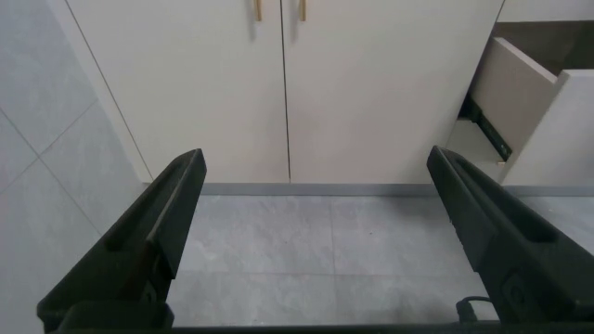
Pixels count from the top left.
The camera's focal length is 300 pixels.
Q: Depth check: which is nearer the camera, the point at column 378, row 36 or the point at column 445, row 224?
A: point at column 378, row 36
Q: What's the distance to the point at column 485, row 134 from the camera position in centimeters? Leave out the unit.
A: 75.9
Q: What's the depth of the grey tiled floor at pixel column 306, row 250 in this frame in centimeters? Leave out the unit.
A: 88.1
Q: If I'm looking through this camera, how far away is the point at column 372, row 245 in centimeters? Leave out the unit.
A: 88.5
